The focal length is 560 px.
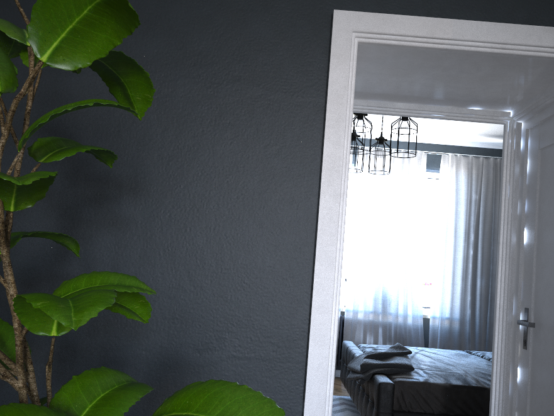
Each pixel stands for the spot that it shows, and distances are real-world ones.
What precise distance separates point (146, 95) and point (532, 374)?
2.40 metres

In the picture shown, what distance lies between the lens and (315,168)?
2123 mm

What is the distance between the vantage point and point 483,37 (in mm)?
2139

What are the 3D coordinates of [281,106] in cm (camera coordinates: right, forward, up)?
(2, 215, 39)

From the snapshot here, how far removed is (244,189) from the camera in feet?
6.94

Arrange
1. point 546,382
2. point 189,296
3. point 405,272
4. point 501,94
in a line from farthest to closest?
point 405,272, point 501,94, point 546,382, point 189,296

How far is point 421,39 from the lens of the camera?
2.15 m

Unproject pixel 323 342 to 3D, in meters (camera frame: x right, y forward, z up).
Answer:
(0.17, 2.02, -0.49)

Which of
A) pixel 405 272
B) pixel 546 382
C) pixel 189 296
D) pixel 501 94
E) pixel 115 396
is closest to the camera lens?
pixel 115 396

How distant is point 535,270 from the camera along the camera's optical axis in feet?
9.21

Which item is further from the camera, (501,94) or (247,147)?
(501,94)

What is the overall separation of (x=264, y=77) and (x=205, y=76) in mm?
225

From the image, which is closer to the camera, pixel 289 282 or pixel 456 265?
pixel 289 282

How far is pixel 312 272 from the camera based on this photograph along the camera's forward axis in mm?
2084

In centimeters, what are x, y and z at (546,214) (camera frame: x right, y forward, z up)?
(133, 274, -3)

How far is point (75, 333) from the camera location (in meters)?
2.06

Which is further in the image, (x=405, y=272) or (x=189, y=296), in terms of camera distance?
(x=405, y=272)

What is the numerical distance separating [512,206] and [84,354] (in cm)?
228

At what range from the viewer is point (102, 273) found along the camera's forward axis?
3.60 feet

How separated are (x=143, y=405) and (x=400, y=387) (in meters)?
2.31

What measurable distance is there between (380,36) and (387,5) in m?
0.14

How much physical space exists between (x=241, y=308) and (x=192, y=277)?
21cm

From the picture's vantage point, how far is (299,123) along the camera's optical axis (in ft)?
7.02
